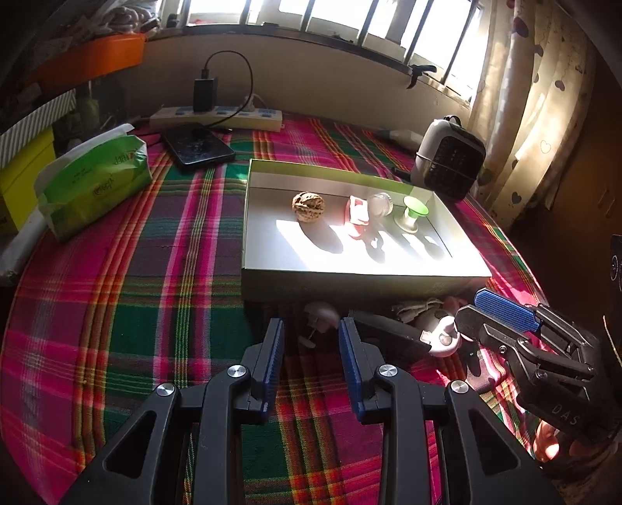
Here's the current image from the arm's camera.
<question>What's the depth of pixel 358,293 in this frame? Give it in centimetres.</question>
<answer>roughly 16.9 cm</answer>
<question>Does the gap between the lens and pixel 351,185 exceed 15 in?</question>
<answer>no</answer>
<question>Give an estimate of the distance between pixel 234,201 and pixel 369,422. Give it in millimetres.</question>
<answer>roughly 222 mm</answer>
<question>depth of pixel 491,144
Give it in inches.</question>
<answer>roughly 15.5 in</answer>
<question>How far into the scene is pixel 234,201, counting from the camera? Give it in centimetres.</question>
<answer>roughly 22.9 cm</answer>
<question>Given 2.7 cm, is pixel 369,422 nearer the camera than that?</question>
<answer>no</answer>
